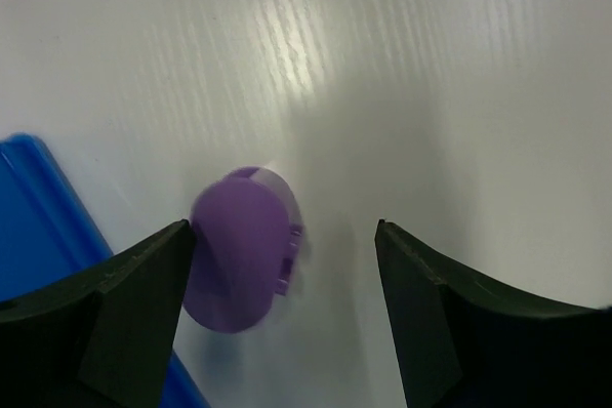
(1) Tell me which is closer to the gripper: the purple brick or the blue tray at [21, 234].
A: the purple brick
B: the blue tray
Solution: A
